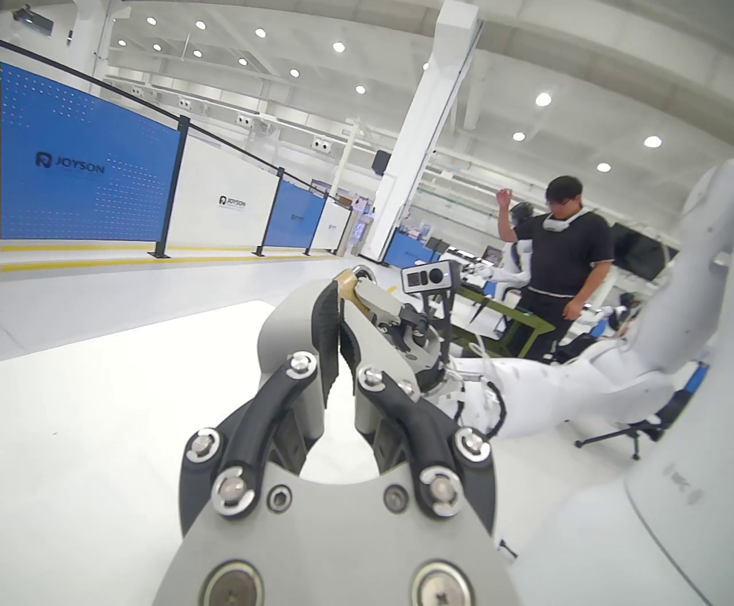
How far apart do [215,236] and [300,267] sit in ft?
4.073

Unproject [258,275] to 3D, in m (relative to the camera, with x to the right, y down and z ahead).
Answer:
(-0.943, -0.322, 2.887)

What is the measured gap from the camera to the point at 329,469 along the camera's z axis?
1.250 ft

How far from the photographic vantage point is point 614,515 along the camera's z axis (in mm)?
203

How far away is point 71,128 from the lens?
1.432m

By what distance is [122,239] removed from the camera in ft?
6.594

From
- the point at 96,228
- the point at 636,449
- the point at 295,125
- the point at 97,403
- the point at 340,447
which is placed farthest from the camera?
the point at 295,125

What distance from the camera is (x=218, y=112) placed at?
5.746 m

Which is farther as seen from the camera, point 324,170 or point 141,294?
point 324,170

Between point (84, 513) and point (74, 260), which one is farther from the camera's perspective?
point (74, 260)

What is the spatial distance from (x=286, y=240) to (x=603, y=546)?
424.9 centimetres

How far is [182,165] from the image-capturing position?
2.216m

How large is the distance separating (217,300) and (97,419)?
1.852m

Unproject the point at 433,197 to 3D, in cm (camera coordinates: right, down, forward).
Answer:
(189.2, -240.0, 601.0)

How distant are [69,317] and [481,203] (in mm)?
6581

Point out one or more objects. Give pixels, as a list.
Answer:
- brass lock (345, 281)

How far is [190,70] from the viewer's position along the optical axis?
18.602 ft

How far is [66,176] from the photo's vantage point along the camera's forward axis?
1.516 m
